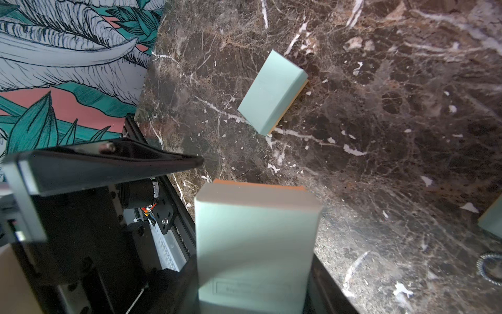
Q: Jaw opening for the mint-green lift-off lid box at column 281, row 80?
A: 55 millimetres, roughly.
Q: Need depth of the mint-green lift-off lid box at column 281, row 80 from the camera.
A: It's about 200 millimetres away.
